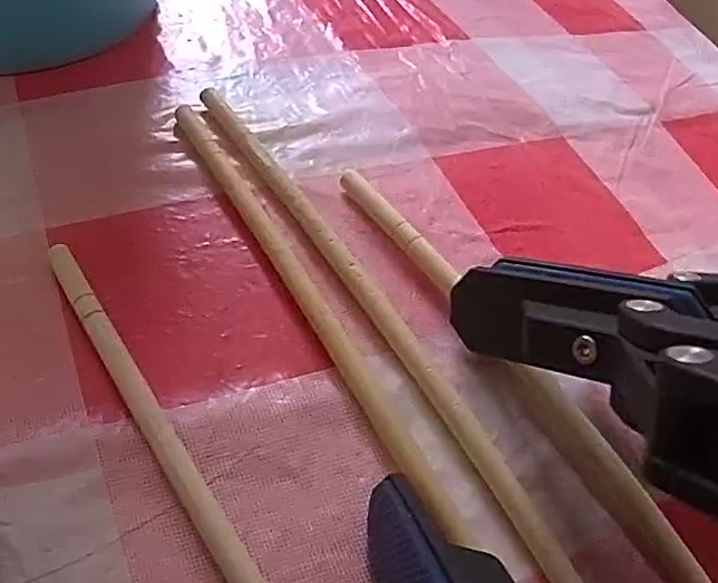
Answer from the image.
**Question:** Estimate the camera's range to pixel (361, 67). Use centimetres.
**Answer:** approximately 22.2 centimeters

**Question:** From where this photo was taken, how far away is pixel (47, 8)? Use centimetres.
**Answer:** approximately 17.9 centimeters

**Question:** dist pixel (419, 535) to pixel (659, 388)? Use centimetres.
**Answer:** approximately 4.2 centimeters

